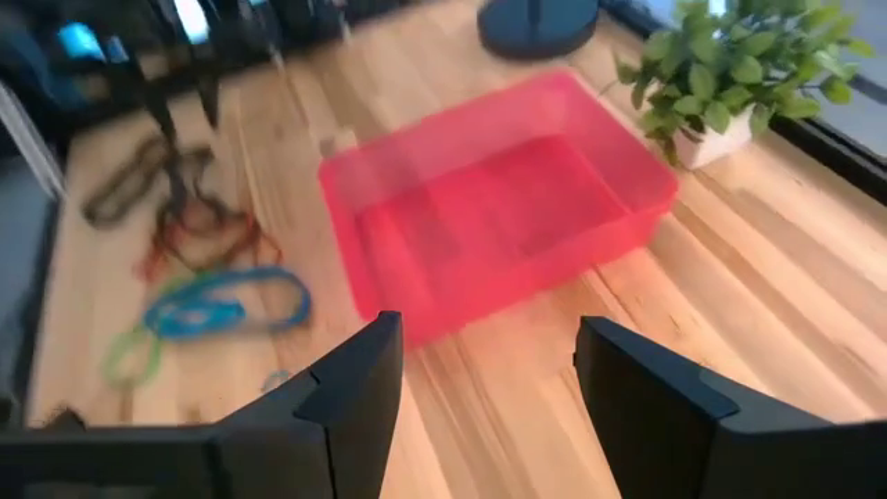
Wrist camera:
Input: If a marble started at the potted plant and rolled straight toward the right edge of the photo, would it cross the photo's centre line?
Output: no
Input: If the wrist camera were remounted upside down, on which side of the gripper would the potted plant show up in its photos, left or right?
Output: left
